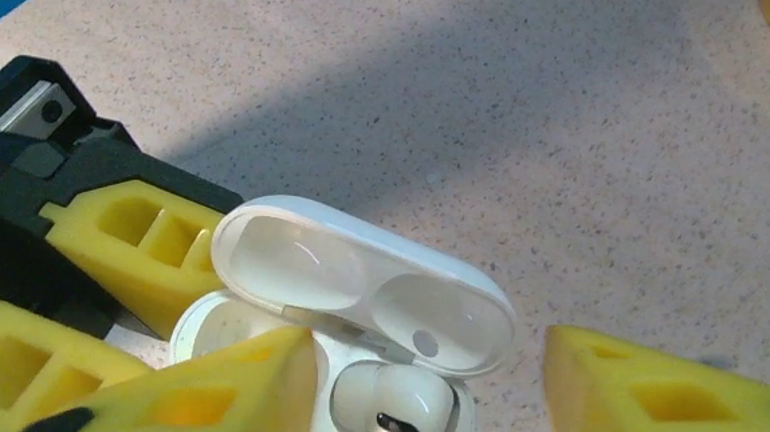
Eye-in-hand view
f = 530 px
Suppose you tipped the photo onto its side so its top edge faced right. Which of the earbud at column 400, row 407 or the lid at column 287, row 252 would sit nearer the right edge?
The lid
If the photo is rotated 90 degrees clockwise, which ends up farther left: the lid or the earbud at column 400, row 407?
The earbud
